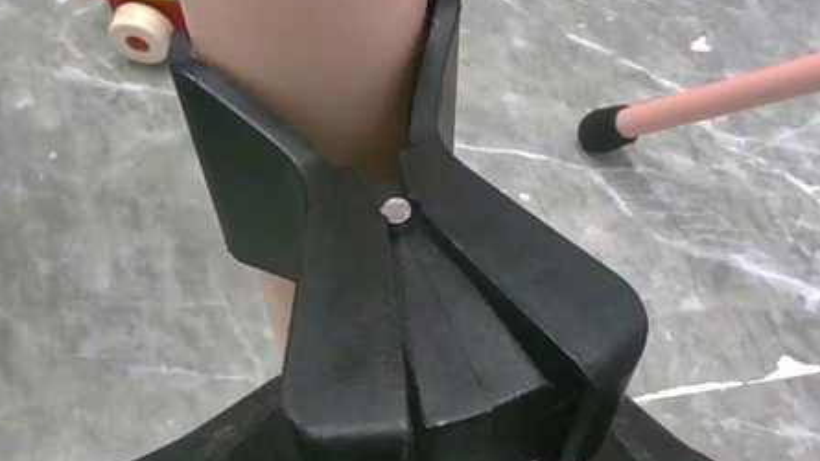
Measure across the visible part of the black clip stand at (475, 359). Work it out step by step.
Real span ≈ 3.9 cm
Edge pixels: (282, 391), (646, 332)
Span in pixels = √((646 − 282)² + (391 − 332)²) = 369 px
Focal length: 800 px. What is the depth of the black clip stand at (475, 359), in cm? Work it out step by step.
Distance = focal length × real span ÷ span in pixels = 800 × 3.9 ÷ 369 = 8.5 cm
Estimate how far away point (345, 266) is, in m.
0.094
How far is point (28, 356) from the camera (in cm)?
31.0
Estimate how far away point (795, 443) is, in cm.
32.0
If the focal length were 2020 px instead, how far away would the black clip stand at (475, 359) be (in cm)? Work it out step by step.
Distance = focal length × real span ÷ span in pixels = 2020 × 3.9 ÷ 369 = 21.3 cm
